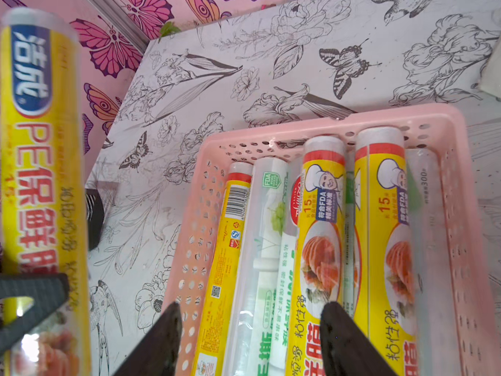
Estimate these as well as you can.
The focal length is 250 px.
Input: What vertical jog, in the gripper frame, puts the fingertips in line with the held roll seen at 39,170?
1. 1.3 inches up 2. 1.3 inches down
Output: 1
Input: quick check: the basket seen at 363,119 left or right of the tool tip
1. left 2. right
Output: 2
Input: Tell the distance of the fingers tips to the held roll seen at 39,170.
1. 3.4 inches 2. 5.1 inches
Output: 2
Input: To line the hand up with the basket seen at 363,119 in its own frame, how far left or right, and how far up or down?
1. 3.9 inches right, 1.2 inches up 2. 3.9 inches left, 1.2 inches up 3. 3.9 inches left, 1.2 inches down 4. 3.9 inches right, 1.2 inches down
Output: 1
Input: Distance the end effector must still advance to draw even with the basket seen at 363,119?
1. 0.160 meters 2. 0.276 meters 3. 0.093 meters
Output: 1
